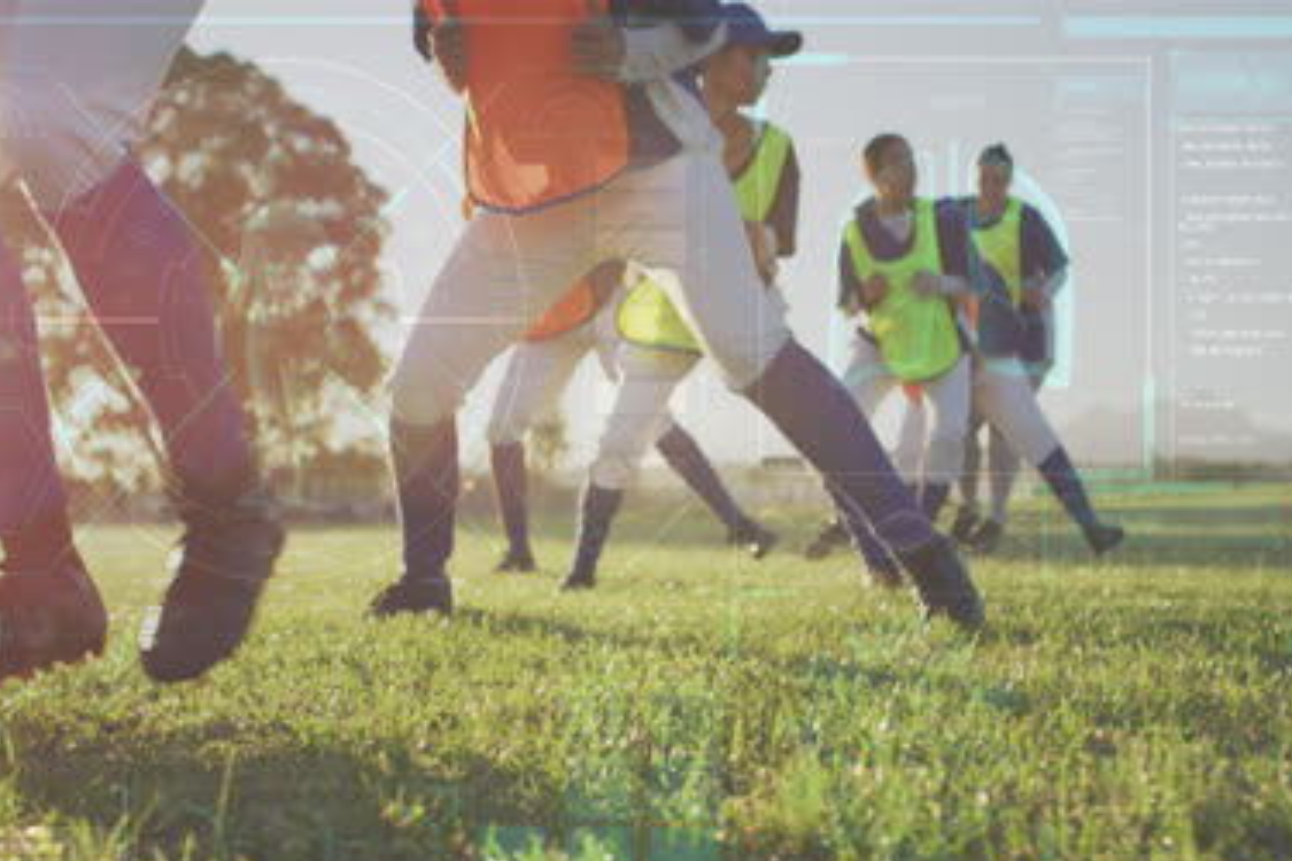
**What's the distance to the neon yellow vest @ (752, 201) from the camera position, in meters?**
approximately 2.926 m

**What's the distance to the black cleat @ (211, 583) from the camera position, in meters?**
approximately 1.678 m

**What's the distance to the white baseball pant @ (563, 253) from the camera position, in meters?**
approximately 1.924 m

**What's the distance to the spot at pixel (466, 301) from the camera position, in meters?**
approximately 1.927 m

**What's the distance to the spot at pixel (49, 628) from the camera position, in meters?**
approximately 1.637 m

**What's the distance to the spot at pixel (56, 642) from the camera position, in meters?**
approximately 1.634 m

